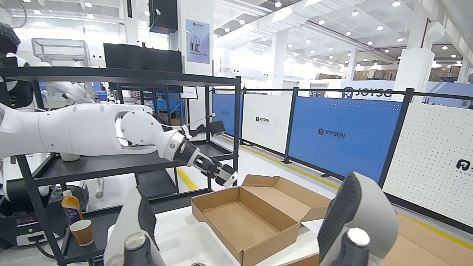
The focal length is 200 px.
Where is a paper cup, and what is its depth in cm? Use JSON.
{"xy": [81, 229], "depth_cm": 72.5}
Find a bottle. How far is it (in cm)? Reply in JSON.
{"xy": [70, 204], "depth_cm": 80.1}
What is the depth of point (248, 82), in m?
5.815
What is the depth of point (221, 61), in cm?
581.3
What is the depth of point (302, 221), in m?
0.625
